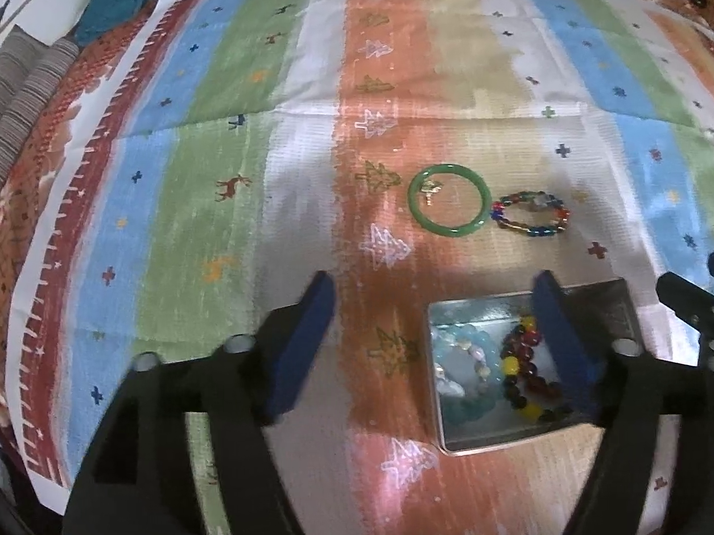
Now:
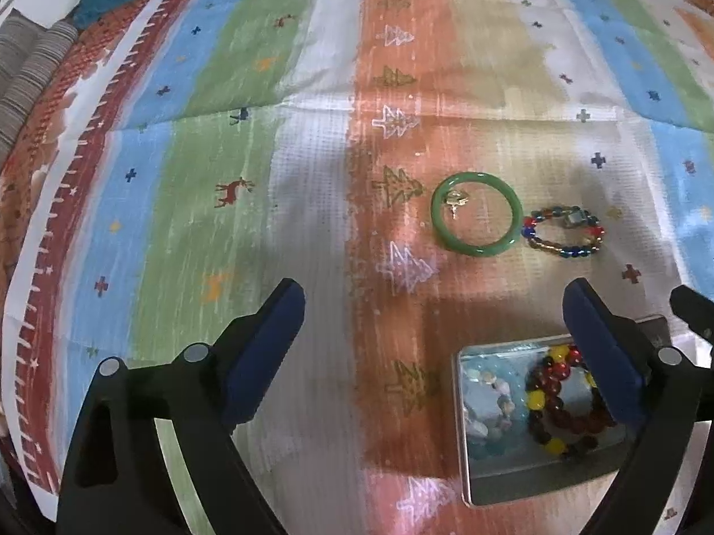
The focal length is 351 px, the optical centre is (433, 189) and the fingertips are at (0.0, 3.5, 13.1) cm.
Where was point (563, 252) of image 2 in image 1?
[530, 232]
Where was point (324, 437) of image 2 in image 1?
[311, 399]
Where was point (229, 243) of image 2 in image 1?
[228, 232]
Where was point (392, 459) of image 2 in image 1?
[376, 420]
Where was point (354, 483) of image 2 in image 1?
[340, 442]
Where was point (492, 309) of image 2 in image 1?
[465, 282]
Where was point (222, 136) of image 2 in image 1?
[221, 139]
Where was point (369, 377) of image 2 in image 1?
[353, 342]
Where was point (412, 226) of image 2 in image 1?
[391, 211]
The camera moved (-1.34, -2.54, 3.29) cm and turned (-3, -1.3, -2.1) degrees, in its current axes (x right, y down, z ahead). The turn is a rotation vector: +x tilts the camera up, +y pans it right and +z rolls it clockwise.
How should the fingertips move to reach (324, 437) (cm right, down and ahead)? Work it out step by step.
Match in image 1: (311, 399)
Lens distortion: too large to triangulate
Depth ≈ 17.0 cm
Right of the camera ≈ -6.8 cm
Down from the camera ≈ 15.4 cm
Offset = (right, down, depth) - fingertips = (-6.8, 15.4, 17.0) - (0.0, 3.5, 13.1) = (-6.8, 11.9, 3.9) cm
Would closing now pinch that exact spot? no
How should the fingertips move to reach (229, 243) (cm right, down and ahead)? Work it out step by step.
Match in image 1: (228, 232)
Lens distortion: too large to triangulate
Depth ≈ 23.0 cm
Right of the camera ≈ -15.3 cm
Down from the camera ≈ 4.1 cm
Offset = (right, down, depth) - fingertips = (-15.3, 4.1, 23.0) - (0.0, 3.5, 13.1) = (-15.3, 0.6, 9.9) cm
Would closing now pinch that exact spot? no
